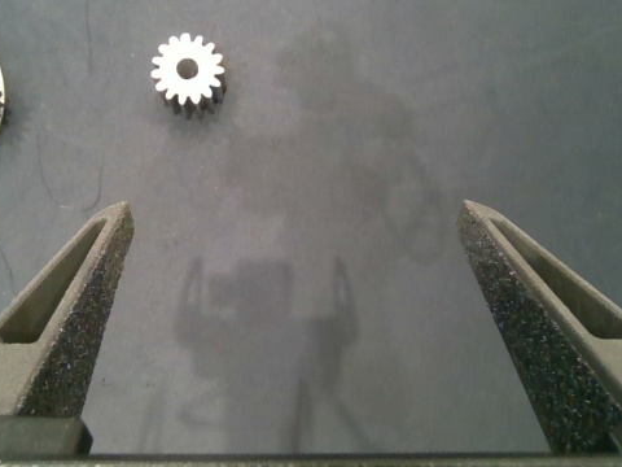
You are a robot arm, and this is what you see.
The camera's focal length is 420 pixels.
From the image, the width of the smaller gear at x=188, y=73 is estimated at 4.8cm.
